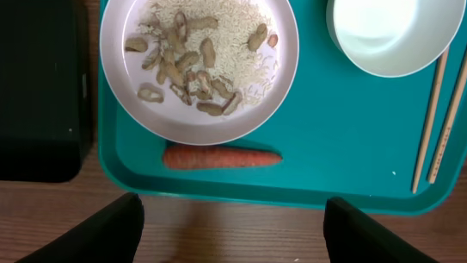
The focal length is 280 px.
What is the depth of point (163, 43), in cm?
26.5
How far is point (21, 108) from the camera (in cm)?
28.4
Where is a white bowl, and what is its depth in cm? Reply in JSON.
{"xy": [397, 1], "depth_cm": 27.8}
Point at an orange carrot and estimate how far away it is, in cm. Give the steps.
Pixel: (185, 158)
Endpoints: (162, 157), (280, 157)
Apparent size = 280 - 162 = 118 px
Actual size: about 12.8 cm
Distance = focal length * actual size / apparent size = 280 * 12.8 / 118 = 30.4 cm
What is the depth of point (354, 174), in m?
0.34
